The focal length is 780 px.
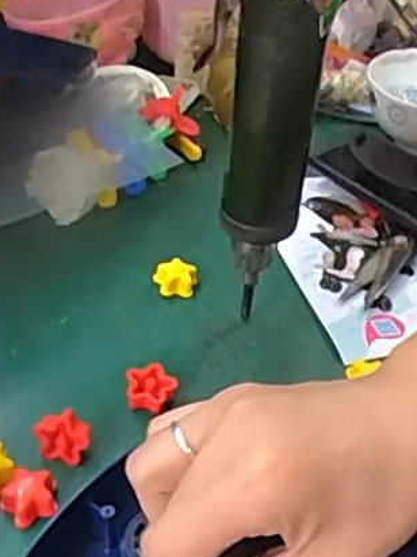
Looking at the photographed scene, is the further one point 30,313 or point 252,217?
point 30,313

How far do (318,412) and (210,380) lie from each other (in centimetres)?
16.7

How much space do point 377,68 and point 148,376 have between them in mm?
372

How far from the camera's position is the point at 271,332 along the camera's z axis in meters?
0.460

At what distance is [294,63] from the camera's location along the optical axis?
350mm

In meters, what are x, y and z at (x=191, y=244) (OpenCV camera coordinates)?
(-0.011, -0.023, 0.524)

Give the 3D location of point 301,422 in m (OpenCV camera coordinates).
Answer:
(0.031, 0.048, 0.260)

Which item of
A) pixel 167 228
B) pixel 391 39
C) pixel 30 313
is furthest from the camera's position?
pixel 391 39

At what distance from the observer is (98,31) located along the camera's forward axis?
2.055ft

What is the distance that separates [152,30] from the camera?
27.03 inches

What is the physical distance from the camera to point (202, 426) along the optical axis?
275 millimetres

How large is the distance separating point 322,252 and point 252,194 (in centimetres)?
14.6

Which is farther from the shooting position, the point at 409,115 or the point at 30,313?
the point at 409,115

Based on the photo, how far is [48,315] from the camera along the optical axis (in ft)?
1.509

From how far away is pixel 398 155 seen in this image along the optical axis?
63.3 cm

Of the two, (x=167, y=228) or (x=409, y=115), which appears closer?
(x=167, y=228)

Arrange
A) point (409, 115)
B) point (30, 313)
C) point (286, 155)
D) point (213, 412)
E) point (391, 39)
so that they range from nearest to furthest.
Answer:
point (213, 412) → point (286, 155) → point (30, 313) → point (409, 115) → point (391, 39)

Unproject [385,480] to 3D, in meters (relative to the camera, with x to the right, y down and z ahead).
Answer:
(0.057, 0.066, 0.257)

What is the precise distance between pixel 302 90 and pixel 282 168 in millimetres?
43

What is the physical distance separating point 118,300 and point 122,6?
0.285 m

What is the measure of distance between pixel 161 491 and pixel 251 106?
7.19 inches

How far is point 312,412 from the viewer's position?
0.871ft

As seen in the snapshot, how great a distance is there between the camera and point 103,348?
440mm
